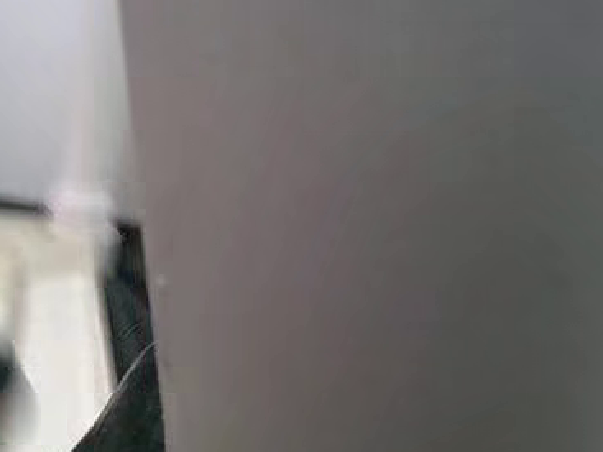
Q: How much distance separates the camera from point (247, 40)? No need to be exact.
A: Around 2 inches.
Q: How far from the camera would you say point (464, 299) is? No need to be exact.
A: Roughly 2 inches.
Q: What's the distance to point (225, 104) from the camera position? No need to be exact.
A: It's about 2 inches away.
